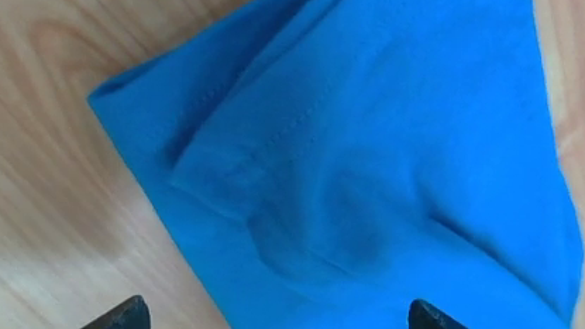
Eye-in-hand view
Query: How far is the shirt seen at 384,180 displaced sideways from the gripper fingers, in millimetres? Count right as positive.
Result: +34
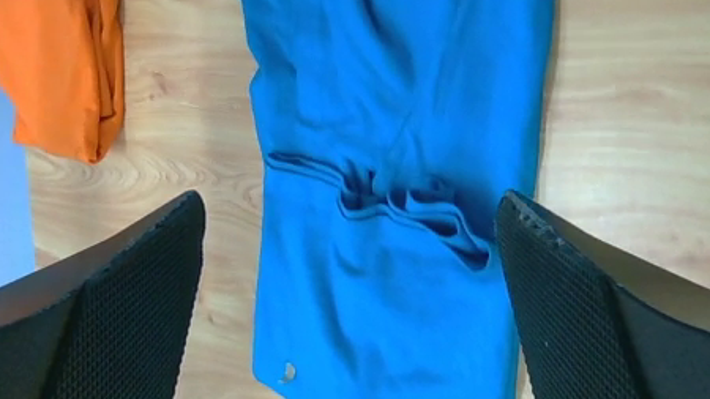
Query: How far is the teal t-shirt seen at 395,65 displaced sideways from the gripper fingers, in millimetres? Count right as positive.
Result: +24
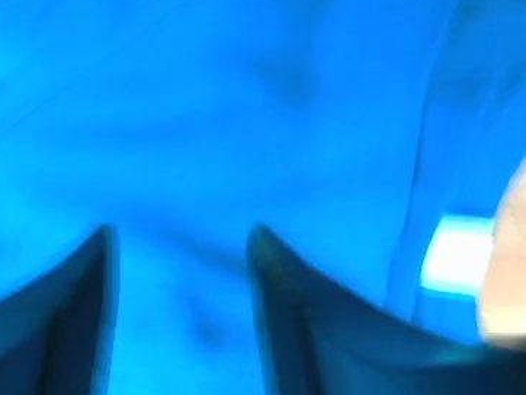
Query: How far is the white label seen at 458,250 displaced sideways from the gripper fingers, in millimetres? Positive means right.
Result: +104
